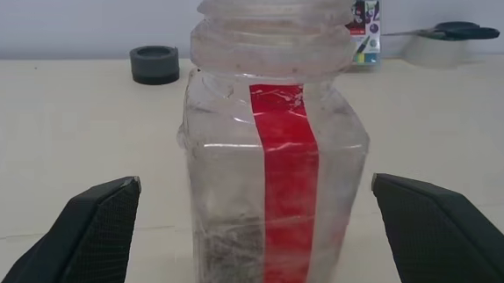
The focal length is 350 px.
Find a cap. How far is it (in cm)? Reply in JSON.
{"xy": [154, 62], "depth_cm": 43.7}
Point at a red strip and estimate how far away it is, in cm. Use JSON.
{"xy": [290, 148], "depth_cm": 8.4}
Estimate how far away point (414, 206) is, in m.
0.081
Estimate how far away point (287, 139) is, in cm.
8.6
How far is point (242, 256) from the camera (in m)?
0.097
